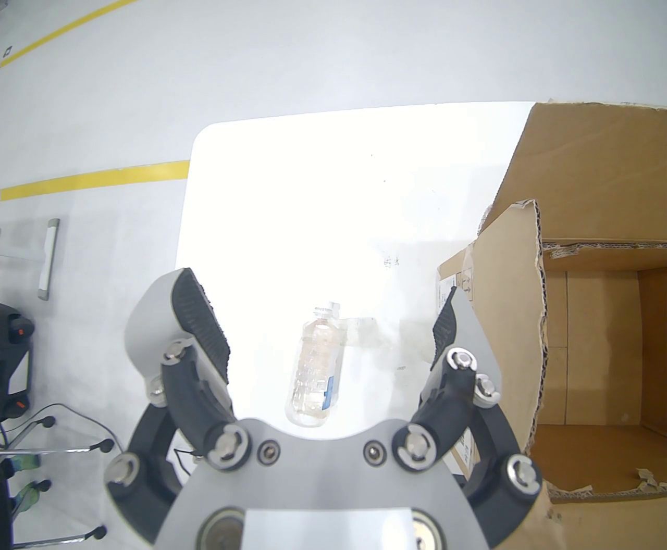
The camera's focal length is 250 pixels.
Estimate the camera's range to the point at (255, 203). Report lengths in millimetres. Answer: 462 mm
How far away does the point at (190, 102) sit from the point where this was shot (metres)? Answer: 1.272 m
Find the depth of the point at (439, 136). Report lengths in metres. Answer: 0.410 m
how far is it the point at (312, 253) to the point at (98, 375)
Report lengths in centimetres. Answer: 147.0 cm
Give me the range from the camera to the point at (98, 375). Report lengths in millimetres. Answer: 1192 mm
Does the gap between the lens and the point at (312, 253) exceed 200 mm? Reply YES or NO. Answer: YES
